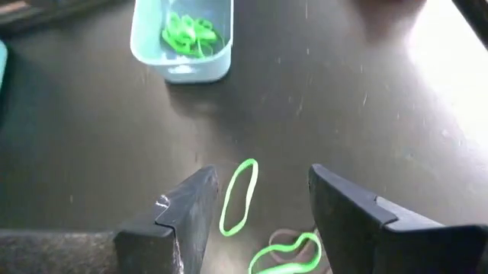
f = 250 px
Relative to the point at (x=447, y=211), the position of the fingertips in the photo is higher.
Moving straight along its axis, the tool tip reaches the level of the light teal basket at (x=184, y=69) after 16.9cm.
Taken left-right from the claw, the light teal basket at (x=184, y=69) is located 7.2cm left.
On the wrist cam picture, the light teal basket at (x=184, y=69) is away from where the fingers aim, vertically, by 3.1cm up.
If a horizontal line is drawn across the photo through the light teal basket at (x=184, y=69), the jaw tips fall below it.
